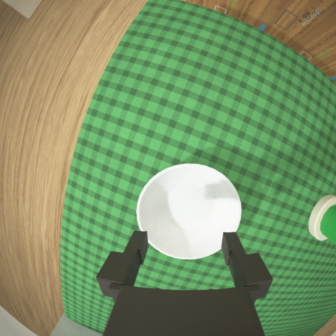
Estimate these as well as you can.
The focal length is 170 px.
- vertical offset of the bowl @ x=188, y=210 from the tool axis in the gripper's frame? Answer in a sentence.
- Offset is 0.002 m up.
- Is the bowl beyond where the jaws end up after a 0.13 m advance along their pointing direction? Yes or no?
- no
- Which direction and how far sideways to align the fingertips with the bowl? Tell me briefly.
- Something like 0.005 m right.
